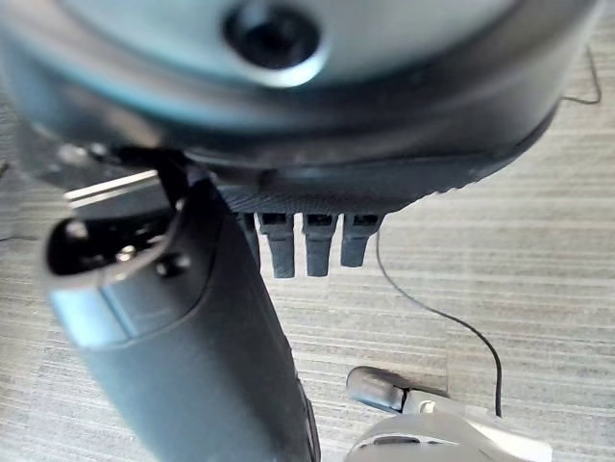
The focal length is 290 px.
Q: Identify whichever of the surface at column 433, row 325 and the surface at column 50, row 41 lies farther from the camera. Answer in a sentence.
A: The surface at column 433, row 325, it's more distant.
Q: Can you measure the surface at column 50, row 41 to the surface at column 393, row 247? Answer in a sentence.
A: They're about 24.8 inches apart.
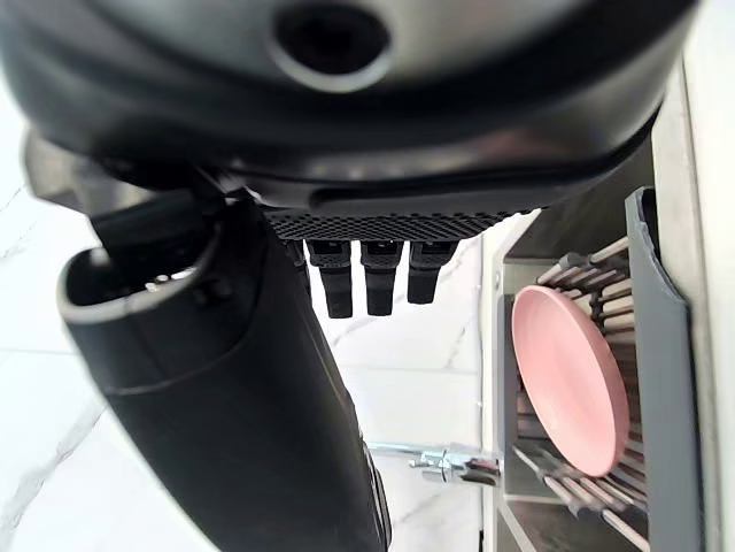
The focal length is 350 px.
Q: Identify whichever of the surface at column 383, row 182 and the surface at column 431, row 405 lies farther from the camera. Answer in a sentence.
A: The surface at column 431, row 405, it's more distant.
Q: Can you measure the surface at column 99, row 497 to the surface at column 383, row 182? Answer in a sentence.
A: They're about 29.7 inches apart.
